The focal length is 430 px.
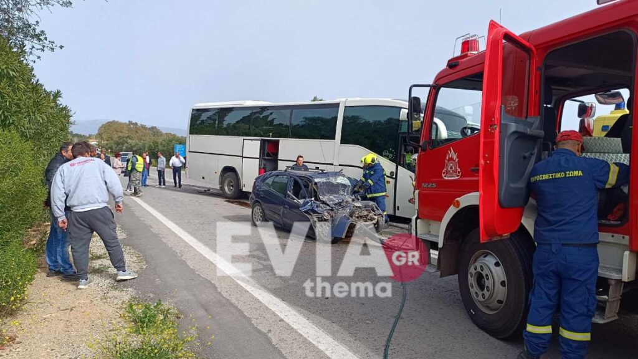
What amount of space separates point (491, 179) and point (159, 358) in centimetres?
285

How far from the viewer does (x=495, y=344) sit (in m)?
3.87

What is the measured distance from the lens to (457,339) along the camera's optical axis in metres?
3.98

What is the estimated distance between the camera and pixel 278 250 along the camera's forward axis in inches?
292

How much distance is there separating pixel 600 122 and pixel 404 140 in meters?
6.17

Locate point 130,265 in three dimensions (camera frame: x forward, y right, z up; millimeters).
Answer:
(6145, -2666, -1212)

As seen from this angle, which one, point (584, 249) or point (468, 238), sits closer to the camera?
point (584, 249)

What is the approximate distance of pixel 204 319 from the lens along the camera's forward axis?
4.30 meters

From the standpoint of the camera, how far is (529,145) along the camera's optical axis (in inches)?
144

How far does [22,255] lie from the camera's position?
4.28 meters

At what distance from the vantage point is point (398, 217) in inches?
447

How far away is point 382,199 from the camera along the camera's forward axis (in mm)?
9641

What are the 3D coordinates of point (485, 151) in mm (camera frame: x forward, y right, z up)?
(3395, 1302, 221)

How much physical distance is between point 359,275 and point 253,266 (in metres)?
1.55

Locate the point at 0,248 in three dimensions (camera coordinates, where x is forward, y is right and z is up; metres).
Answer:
(4.20, -3.08, -0.66)

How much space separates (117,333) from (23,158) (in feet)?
8.50

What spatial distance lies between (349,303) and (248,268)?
6.24 feet

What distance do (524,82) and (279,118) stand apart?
10881mm

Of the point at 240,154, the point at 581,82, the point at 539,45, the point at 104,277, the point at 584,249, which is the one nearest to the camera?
the point at 584,249

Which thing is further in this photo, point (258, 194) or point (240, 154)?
point (240, 154)

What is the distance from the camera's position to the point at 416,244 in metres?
5.55

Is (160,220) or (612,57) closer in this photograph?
(612,57)

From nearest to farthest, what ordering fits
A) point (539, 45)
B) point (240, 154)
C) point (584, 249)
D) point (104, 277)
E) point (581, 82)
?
point (584, 249) < point (539, 45) < point (581, 82) < point (104, 277) < point (240, 154)
